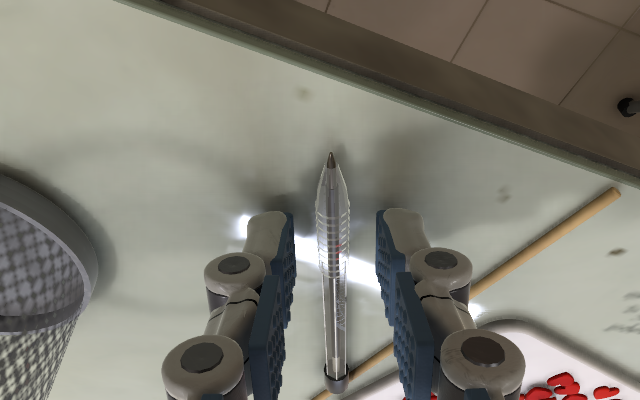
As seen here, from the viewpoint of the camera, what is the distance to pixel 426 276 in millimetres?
116

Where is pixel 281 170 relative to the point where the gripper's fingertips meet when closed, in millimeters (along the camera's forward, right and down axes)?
(7, -16, -29)

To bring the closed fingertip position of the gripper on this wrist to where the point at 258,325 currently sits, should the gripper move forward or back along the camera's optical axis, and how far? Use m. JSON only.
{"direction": "back", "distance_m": 0.036}

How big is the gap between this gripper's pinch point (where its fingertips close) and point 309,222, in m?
0.027

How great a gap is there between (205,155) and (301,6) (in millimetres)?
49

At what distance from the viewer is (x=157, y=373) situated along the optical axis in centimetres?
23.4

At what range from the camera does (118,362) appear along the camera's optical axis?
0.226m

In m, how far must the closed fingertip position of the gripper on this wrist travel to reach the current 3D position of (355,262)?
0.038

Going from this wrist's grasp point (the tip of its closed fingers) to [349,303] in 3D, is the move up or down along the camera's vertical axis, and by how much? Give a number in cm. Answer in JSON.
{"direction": "down", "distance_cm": 1.9}

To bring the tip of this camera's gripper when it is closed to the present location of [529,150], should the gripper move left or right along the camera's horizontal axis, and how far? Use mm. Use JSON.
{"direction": "right", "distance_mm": 54}

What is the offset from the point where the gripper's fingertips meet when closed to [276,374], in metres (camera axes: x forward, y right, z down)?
(-0.031, -0.014, 0.016)

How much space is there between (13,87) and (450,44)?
0.893m

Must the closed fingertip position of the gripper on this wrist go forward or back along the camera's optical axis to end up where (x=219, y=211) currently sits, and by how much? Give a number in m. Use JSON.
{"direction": "forward", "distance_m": 0.018}

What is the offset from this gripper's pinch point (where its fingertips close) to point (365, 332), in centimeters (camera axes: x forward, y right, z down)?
(7.1, 1.4, 3.5)

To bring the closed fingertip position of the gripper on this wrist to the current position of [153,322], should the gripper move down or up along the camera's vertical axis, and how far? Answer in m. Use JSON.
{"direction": "down", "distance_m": 0.029}

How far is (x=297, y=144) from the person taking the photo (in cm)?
13.8

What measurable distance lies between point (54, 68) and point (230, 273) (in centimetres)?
6.5

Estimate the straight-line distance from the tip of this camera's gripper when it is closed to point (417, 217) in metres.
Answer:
0.029

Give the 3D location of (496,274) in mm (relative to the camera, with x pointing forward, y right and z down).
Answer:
(177, 62, 26)

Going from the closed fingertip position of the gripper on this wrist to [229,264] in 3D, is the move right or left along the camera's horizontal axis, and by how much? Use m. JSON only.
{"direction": "left", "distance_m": 0.027}
